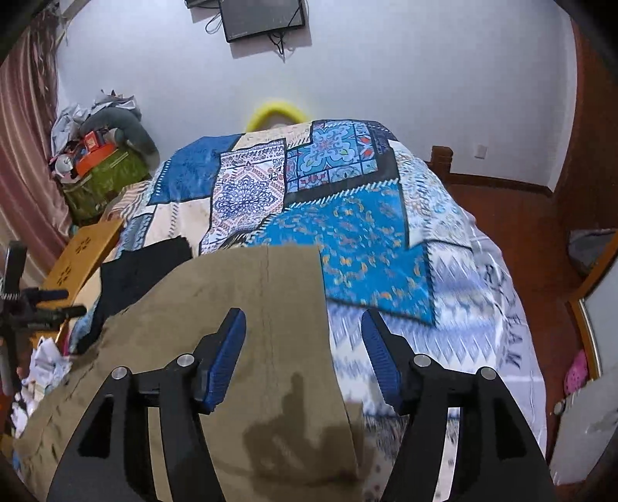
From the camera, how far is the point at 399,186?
355 mm

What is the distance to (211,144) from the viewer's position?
570 millimetres

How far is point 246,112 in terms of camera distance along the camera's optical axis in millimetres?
1124

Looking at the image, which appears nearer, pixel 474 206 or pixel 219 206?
pixel 219 206

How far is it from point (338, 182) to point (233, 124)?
107.7 cm

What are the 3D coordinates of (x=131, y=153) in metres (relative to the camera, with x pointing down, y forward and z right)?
(-0.687, 1.180, -1.134)

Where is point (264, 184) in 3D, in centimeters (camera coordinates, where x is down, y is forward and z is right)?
(-15.4, 49.3, -8.0)

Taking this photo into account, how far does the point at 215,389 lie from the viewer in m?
0.07

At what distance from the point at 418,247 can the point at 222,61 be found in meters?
1.31

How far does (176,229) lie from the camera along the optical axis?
48.5 centimetres

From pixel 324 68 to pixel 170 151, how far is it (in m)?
1.09

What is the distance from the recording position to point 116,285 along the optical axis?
14.91 inches

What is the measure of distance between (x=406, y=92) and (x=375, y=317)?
4.370ft

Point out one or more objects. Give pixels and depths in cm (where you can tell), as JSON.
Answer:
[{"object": "reddish curtain", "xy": [23, 154]}, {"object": "wooden board", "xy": [80, 254]}, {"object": "black garment", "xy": [146, 266], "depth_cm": 40.8}, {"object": "patchwork bedspread", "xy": [347, 231], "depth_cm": 31.7}, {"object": "dark screen", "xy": [262, 17]}]

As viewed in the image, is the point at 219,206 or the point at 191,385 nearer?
the point at 191,385

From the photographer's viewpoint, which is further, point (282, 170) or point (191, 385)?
point (282, 170)

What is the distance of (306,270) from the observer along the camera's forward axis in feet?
0.84

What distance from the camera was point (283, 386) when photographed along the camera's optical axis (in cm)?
18.6
